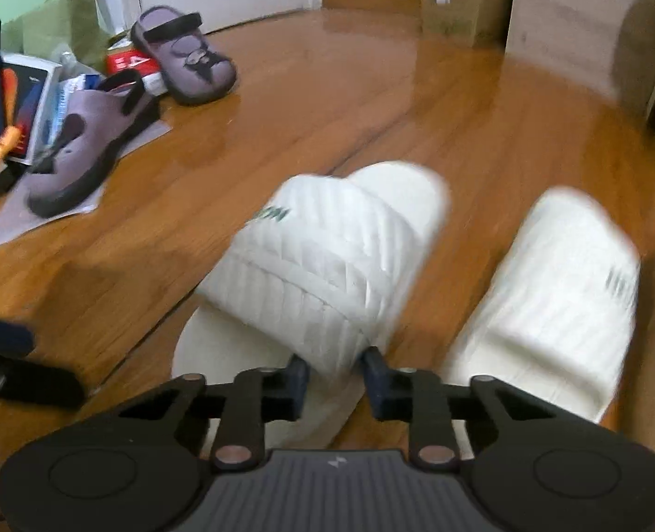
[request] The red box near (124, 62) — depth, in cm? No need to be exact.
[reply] 50 centimeters.
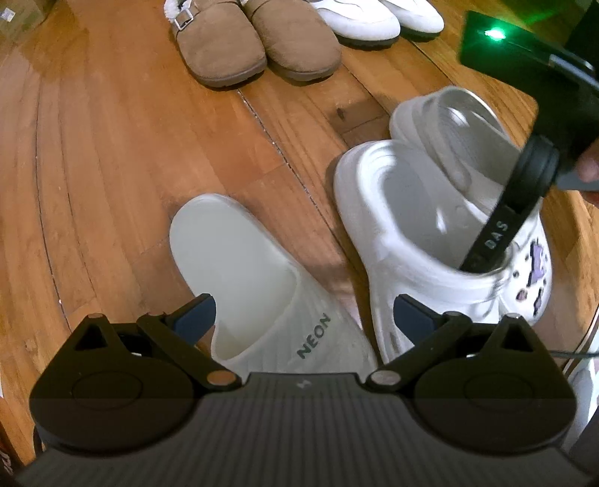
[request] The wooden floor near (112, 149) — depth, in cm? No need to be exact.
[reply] 30 centimeters.
